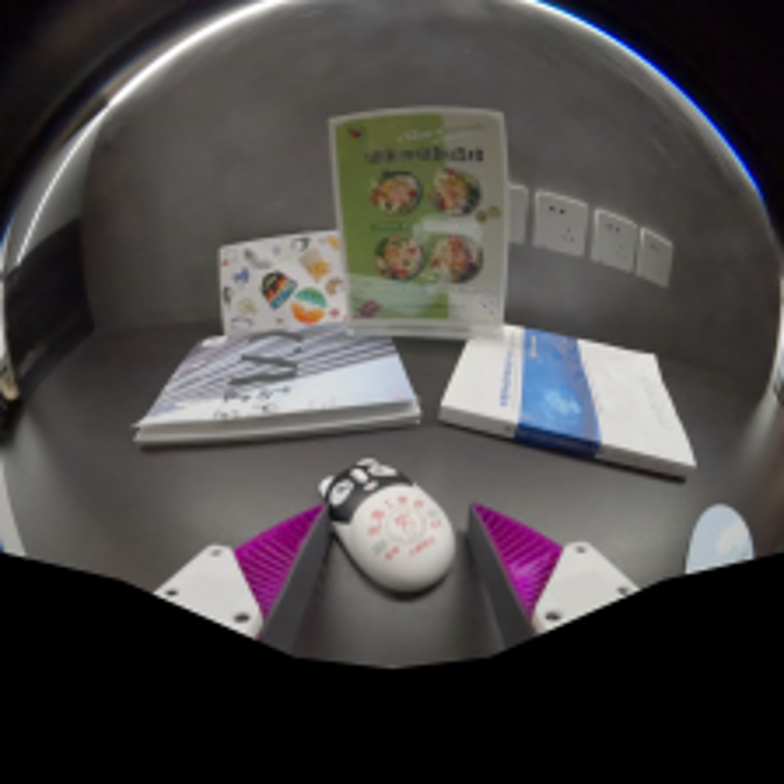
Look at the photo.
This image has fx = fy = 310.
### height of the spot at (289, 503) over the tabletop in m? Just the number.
0.000

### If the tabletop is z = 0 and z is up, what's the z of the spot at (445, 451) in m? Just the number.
0.000

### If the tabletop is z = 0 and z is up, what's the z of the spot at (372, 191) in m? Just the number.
0.207

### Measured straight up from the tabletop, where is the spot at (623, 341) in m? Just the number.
0.019

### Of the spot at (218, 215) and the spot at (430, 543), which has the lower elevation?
spot at (430, 543)

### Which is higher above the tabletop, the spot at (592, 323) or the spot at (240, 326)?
spot at (592, 323)

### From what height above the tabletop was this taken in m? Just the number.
0.187

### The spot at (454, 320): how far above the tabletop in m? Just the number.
0.042

